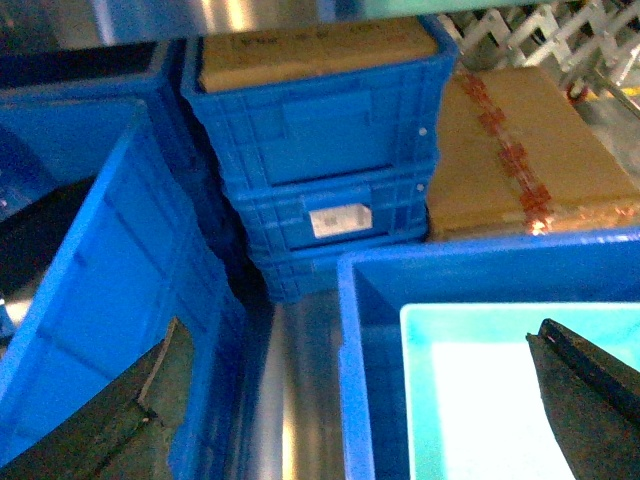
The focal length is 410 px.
**Question:** In this picture, how far from the camera is the spot at pixel x=515, y=133? Roughly is fine.
**Answer:** 82 centimetres

**Question:** the spot at pixel x=338, y=195 vs the spot at pixel x=438, y=424, which is further away
**Answer:** The spot at pixel x=338, y=195

**Question:** Compute the depth of the spot at pixel x=421, y=113 in camera coordinates. Roughly is fine.
**Answer:** 52 centimetres

**Question:** Depth to the spot at pixel x=60, y=370, please. Roughly is fine.
**Answer:** 31 centimetres

**Question:** Estimate depth: the spot at pixel x=503, y=216. Roughly is fine.
**Answer:** 69 centimetres

**Question:** Give me the depth of the spot at pixel x=257, y=220. Roughly is fine.
**Answer:** 61 centimetres

